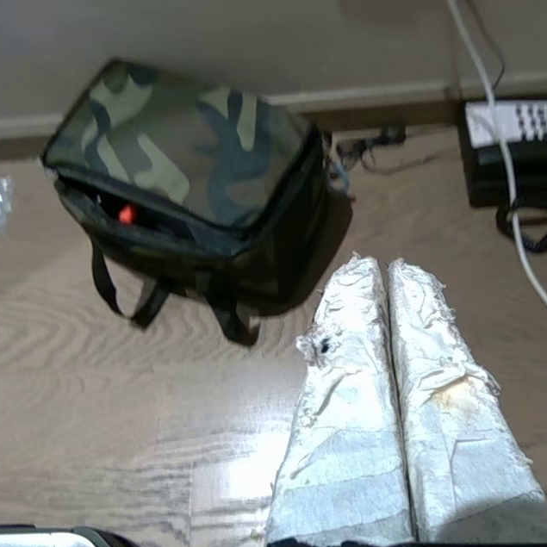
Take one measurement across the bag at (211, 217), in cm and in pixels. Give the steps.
Actual size ≈ 34.9 cm
Edges: (43, 155), (310, 253)
Size in the image = √((310 - 43)² + (253 - 155)²) = 284 px
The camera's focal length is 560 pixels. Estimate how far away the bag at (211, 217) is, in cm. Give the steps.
Distance from the camera = focal length · actual size / size in the image = 560 · 34.9 / 284 = 68.8 cm
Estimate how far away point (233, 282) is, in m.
0.685
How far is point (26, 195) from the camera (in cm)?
87.1
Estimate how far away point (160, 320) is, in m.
0.772
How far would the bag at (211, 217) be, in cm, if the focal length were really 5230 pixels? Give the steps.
Distance from the camera = focal length · actual size / size in the image = 5230 · 34.9 / 284 = 642.7 cm
